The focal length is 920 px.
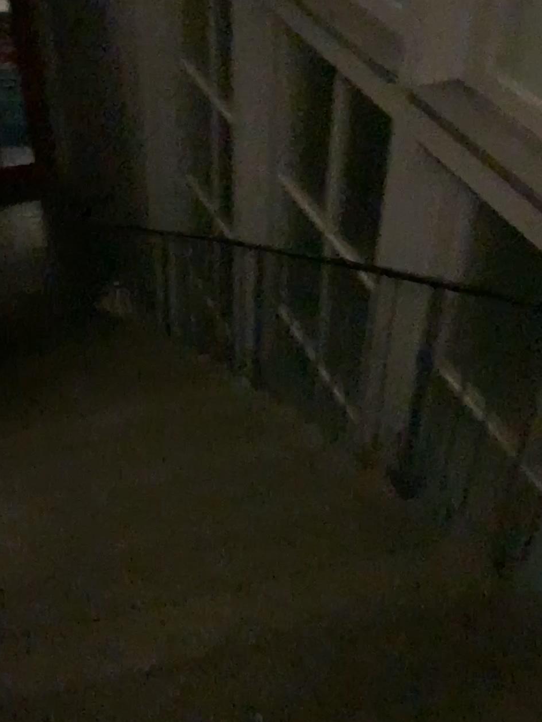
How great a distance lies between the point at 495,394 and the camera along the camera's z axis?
3649 mm

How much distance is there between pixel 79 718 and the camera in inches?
83.7

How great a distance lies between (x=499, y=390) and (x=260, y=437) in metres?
1.09

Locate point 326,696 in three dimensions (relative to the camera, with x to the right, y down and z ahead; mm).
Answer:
(124, 756, 2067)

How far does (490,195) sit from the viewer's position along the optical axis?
2702 mm

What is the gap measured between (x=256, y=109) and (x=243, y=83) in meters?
0.17

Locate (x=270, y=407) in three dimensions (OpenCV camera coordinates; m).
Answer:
(-0.01, 0.23, 4.60)

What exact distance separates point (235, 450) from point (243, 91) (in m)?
2.02

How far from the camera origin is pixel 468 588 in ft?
8.40

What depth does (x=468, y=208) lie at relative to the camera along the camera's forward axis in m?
3.41

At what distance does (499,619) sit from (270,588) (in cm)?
64

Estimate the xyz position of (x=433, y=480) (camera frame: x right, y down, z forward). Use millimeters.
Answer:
(548, 403, 3092)

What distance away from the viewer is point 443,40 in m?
2.99

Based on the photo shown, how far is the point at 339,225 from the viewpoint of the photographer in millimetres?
4343

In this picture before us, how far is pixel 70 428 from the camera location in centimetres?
458

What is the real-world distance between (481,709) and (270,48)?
350cm

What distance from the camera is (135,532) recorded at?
3.15 metres
